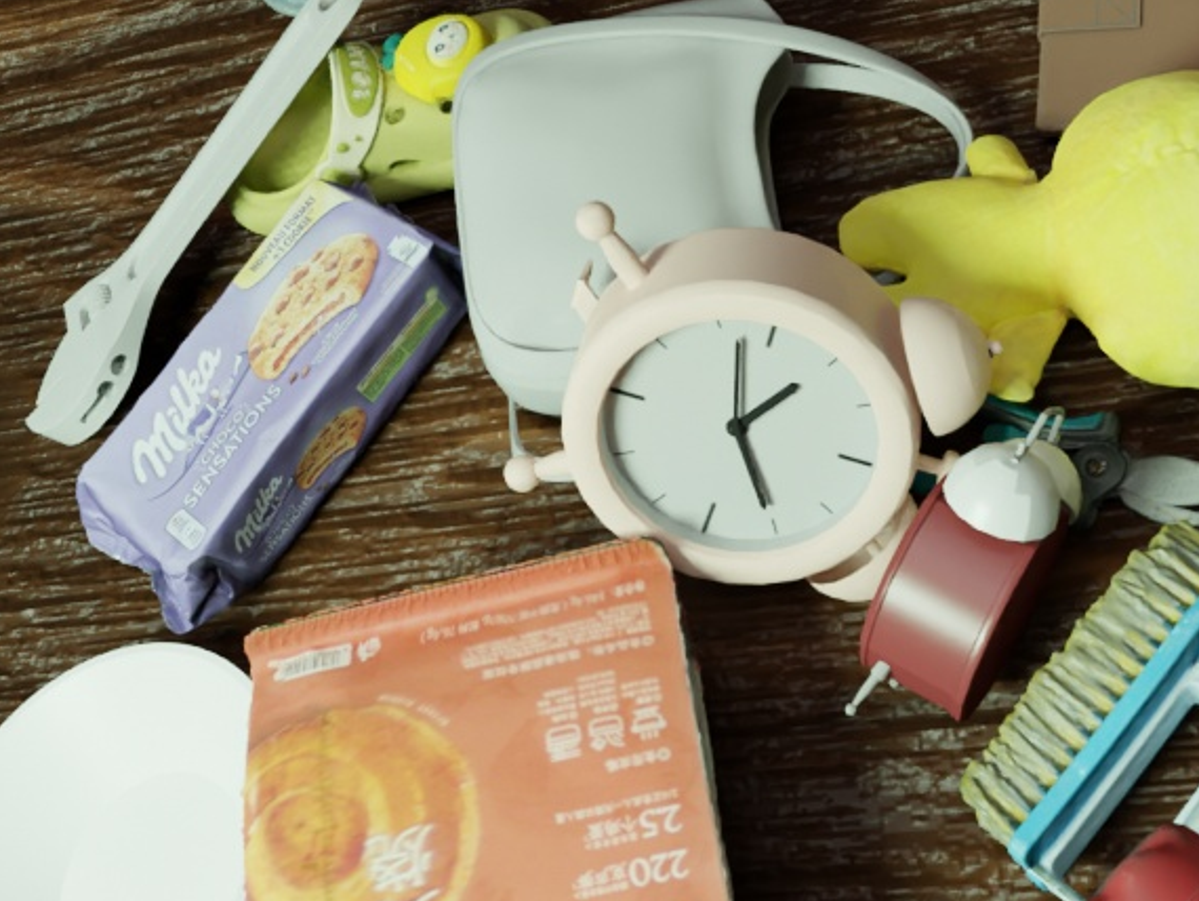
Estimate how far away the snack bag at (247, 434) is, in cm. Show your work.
Opposite edges: (451, 245), (161, 612)
True size ≈ 21.1 cm
Size in pixels = √((451 − 161)² + (612 − 245)²) = 468 px
Focal length ≈ 1930 px
Distance = focal length × true size / size in pixels = 1930 × 21.1 / 468 = 87.0 cm
